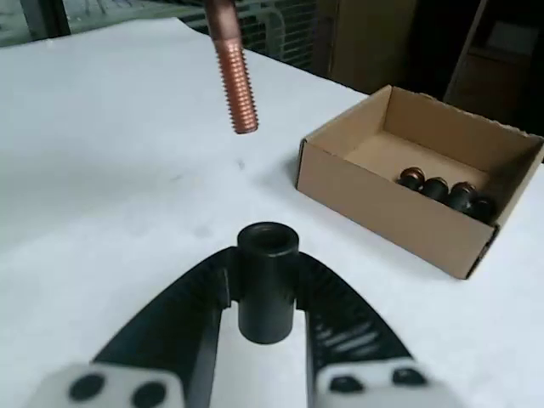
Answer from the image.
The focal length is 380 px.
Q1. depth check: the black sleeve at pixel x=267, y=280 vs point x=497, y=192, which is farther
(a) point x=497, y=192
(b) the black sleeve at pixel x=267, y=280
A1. (a) point x=497, y=192

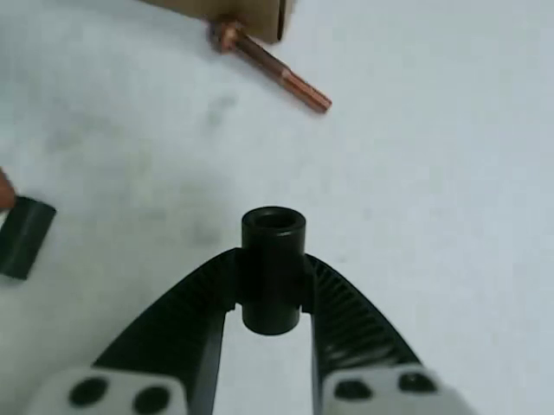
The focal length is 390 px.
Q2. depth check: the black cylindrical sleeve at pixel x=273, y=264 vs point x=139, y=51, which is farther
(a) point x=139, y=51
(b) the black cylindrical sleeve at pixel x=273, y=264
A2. (a) point x=139, y=51

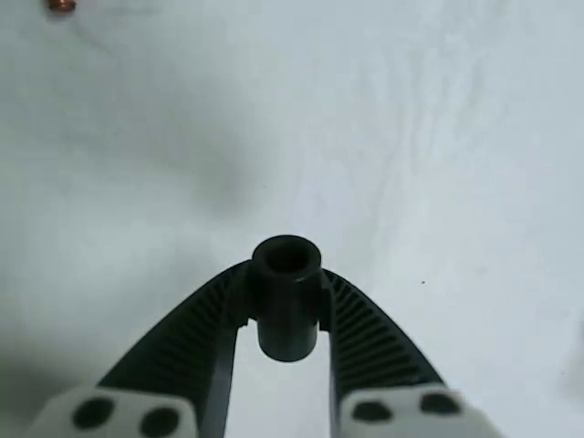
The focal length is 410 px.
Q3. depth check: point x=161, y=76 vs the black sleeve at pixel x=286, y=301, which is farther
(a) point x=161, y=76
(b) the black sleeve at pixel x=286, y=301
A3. (a) point x=161, y=76

